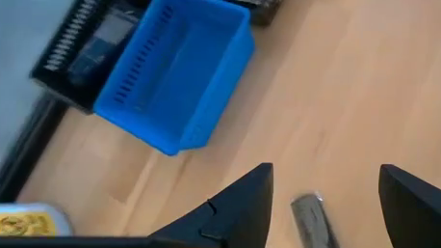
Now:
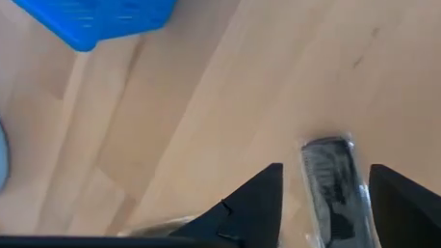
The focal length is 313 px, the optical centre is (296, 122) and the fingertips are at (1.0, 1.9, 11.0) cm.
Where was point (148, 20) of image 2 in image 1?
[199, 141]
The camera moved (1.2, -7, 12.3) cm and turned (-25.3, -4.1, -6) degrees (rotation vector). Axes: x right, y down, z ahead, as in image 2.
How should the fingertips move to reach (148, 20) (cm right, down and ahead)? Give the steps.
Match in image 1: (199, 141)
Lens distortion: small
Corrected for the turn = (199, 141) rotated by (25.3, 4.1, 6) degrees = (223, -12)
Shift in x = 223 - 148 = 75 px
Pixels from centre = 223 - 296 = -73 px
Depth = (focal length · move right - pixels from centre · move ahead) / shift = (313 · 1.2 - (-73) · 12.3) / 75 = (375.6 - (-897.9)) / 75 = 1273.5 / 75 = 17.0 cm
Right of the camera = (x - centre x) · depth / focal length = (148 - 296) · 17.0 / 313 = -8.0 cm
Down from the camera = (y - centre y) · depth / focal length = (20 - 122) · 17.0 / 313 = -5.5 cm
From the fingertips = (right, down, depth) - fingertips = (-8.0, -5.5, 17.0) - (1.0, 1.9, 11.0) = (-9.0, -7.4, 6.0) cm
Between the fingers? no
